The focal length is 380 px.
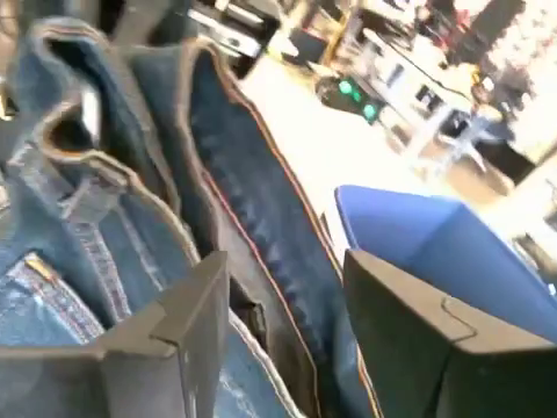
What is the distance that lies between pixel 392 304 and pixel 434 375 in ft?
0.052

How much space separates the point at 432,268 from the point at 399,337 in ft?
1.972

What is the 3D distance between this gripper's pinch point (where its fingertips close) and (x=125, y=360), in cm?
7.2

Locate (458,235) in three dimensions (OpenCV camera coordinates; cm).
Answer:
(28.0, 4.1, 61.0)

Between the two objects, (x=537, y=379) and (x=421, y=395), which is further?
(x=421, y=395)

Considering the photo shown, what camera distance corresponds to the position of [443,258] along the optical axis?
0.621m

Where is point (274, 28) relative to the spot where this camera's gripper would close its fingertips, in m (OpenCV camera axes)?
(-0.005, -0.140, 0.142)

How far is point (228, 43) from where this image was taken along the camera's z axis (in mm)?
242

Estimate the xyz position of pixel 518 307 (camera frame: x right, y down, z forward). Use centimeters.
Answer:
(33.6, 13.8, 55.4)

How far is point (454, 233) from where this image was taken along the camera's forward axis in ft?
2.014

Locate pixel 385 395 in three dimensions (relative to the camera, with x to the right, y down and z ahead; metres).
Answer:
(0.023, 0.041, 0.084)

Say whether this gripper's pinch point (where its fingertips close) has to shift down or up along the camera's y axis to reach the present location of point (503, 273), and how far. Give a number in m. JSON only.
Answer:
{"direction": "down", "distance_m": 0.075}

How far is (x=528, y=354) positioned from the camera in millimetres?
48

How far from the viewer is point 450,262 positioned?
0.614 meters

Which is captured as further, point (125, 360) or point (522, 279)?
point (522, 279)

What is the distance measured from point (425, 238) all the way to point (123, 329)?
2.055ft

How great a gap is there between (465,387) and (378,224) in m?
0.524

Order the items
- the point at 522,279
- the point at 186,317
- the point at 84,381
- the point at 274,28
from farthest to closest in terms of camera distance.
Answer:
the point at 522,279 > the point at 274,28 > the point at 186,317 > the point at 84,381

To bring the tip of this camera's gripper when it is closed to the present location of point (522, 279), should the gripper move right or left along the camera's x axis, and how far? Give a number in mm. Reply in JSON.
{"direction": "right", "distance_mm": 341}

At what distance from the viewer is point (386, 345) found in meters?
0.082

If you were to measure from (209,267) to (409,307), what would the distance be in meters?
0.045

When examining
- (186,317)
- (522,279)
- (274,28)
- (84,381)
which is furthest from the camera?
(522,279)

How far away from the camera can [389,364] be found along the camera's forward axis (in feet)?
0.267

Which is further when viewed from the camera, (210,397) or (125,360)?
(210,397)

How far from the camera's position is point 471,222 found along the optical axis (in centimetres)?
60.1

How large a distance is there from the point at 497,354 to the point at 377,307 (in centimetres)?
3.3

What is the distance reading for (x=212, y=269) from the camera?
8.9cm
